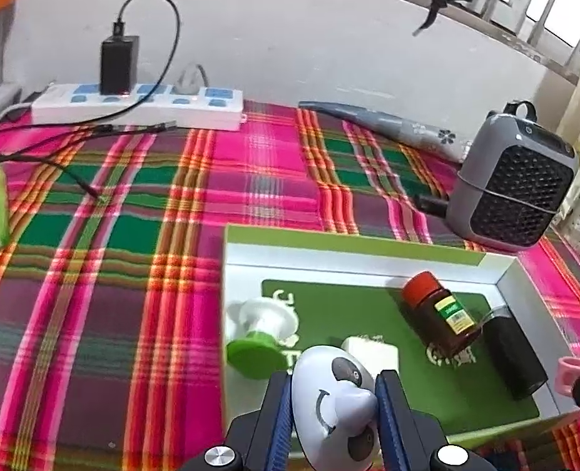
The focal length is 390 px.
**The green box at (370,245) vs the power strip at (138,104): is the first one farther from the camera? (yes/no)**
no

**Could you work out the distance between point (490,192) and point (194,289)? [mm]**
257 millimetres

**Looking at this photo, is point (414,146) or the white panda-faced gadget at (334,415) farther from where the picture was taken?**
point (414,146)

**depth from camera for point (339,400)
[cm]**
10.3 centimetres

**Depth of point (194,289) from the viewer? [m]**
0.236 metres

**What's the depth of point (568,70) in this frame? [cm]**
64.3 centimetres

